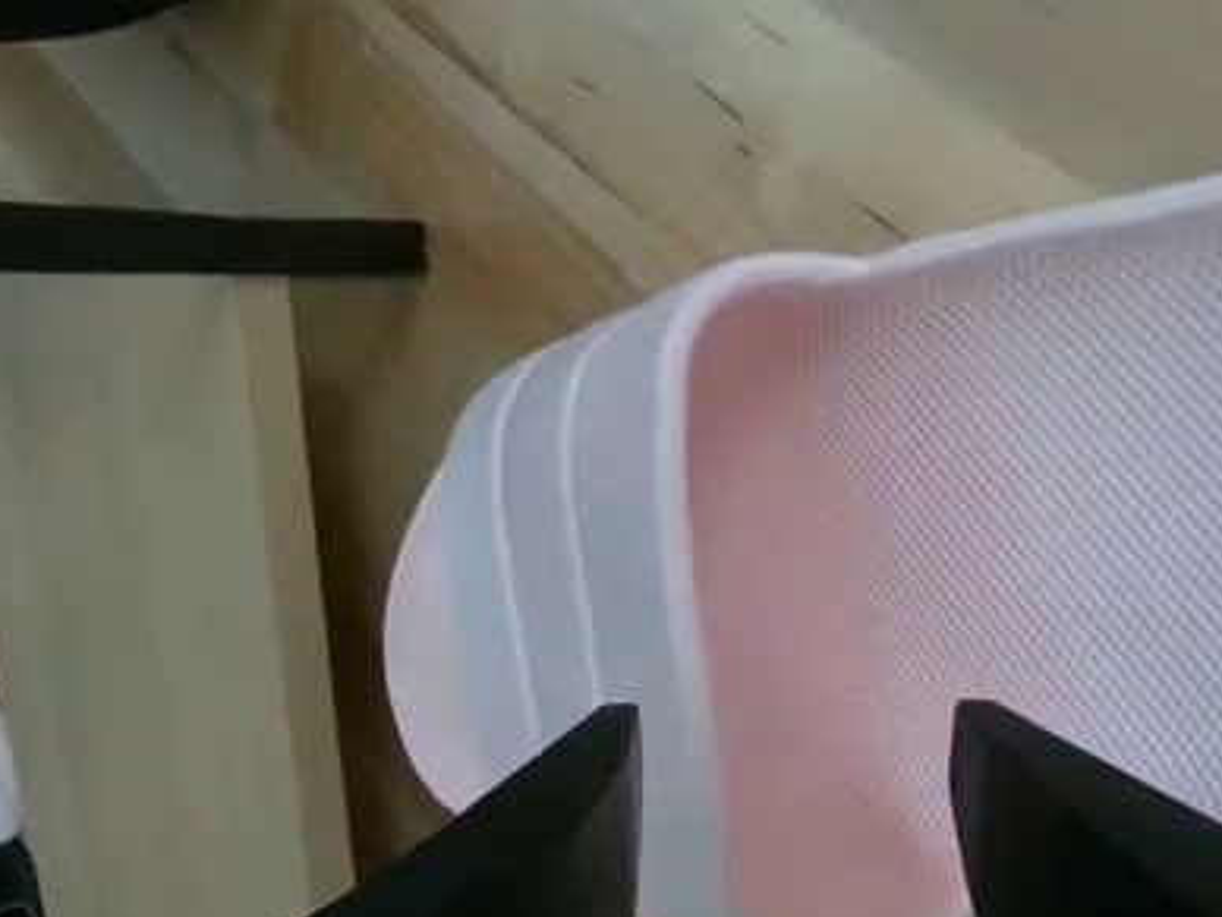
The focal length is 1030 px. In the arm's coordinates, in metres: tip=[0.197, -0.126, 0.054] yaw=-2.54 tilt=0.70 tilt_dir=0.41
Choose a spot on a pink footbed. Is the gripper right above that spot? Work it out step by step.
Pink footbed: at (1198, 540)
Going straight down, the gripper lands at: (1036, 623)
Offset right in the picture: about 0.020 m
Offset up in the picture: about 0.015 m
Picture right, in the arm's axes = (cos(yaw), sin(yaw)) = (cos(-2.54), sin(-2.54)) = (-0.824, -0.566)
Picture up, in the arm's axes = (-sin(yaw), cos(yaw)) = (0.566, -0.824)
Move = offset right * picture right + offset up * picture up = 0.020 * (-0.824, -0.566) + 0.015 * (0.566, -0.824) = (-0.008, -0.024) m
New position = tip + move = (0.197, -0.126) + (-0.008, -0.024) = (0.189, -0.150) m
Distance to move = sqrt((-0.008)^2 + (-0.024)^2) = 0.025 m
Lined up (within 0.02 m)? 0.025 >= 0.02, so no
